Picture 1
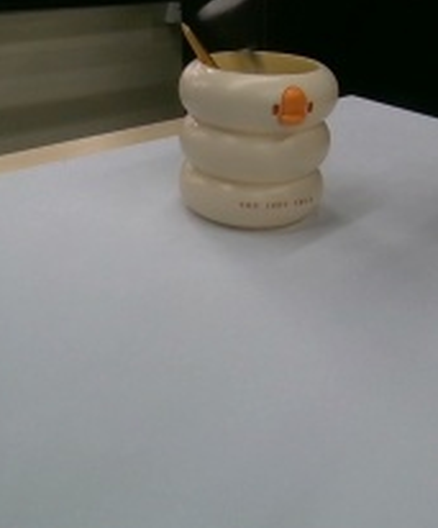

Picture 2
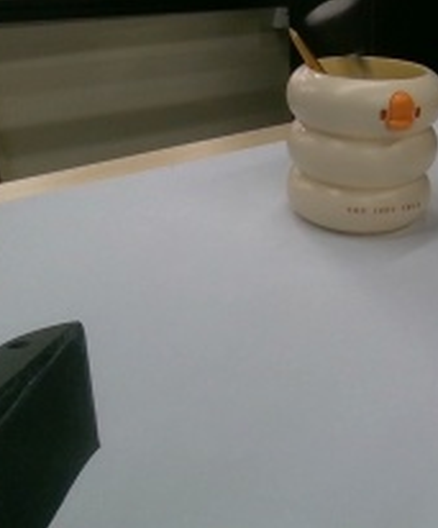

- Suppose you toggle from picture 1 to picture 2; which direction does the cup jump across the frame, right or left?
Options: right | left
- right
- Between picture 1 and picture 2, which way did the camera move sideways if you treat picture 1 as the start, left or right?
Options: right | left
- left
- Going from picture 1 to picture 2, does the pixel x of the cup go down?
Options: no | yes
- no
